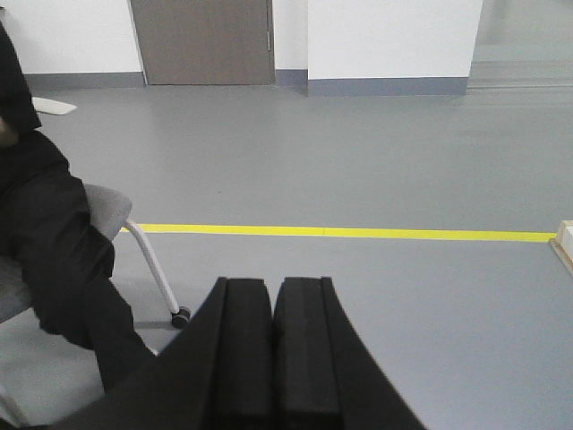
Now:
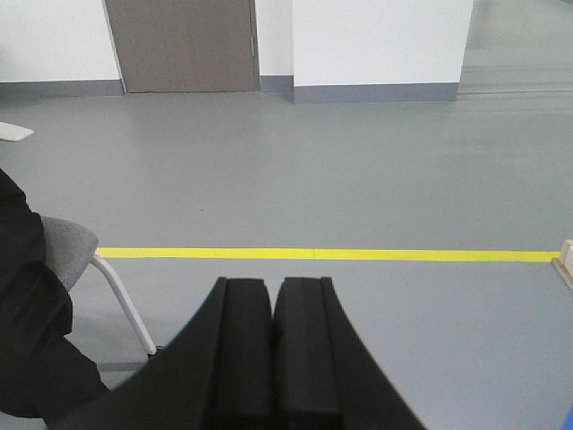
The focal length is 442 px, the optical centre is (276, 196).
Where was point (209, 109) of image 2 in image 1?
[226, 101]
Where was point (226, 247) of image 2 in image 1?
[243, 225]
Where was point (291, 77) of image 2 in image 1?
[305, 71]
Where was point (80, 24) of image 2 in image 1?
[105, 19]
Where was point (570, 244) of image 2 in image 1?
[566, 224]
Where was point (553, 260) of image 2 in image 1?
[550, 240]
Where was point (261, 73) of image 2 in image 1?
[277, 67]
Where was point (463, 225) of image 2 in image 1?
[466, 208]
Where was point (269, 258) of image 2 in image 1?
[282, 234]
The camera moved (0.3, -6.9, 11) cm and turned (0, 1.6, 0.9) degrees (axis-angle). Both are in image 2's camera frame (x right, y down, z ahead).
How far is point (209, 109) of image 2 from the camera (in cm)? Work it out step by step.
Match in image 1: (226, 101)
Lens distortion: small
With the camera's turn undone = (226, 101) rotated by (0, -1.6, -0.9) degrees = (212, 102)
Parallax in y = 102 - 109 = -7 px, too small to triangulate
Depth ≈ 269.0 cm
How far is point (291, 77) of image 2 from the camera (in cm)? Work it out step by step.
Match in image 1: (305, 71)
Lens distortion: small
With the camera's turn undone = (305, 71) rotated by (0, -1.6, -0.9) degrees = (291, 71)
Parallax in y = 71 - 77 = -6 px, too small to triangulate
Depth ≈ 285.6 cm
